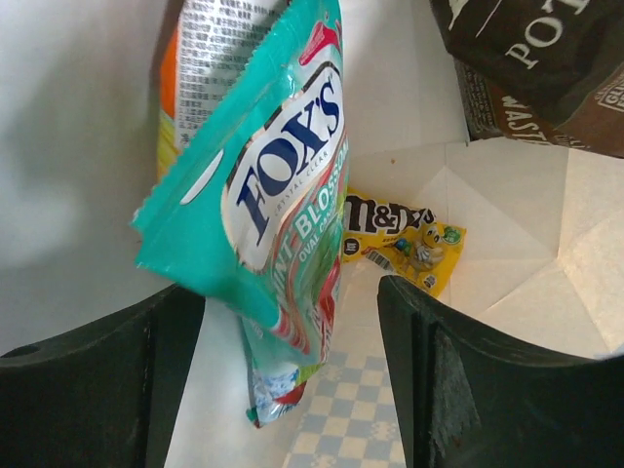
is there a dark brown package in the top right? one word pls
Yes

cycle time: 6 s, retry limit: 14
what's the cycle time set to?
The cycle time is 6 s.

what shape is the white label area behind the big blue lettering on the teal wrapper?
It's an oval.

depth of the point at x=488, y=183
263 millimeters

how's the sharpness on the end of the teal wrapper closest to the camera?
It looks soft and a bit blurry.

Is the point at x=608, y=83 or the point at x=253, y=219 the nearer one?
the point at x=253, y=219

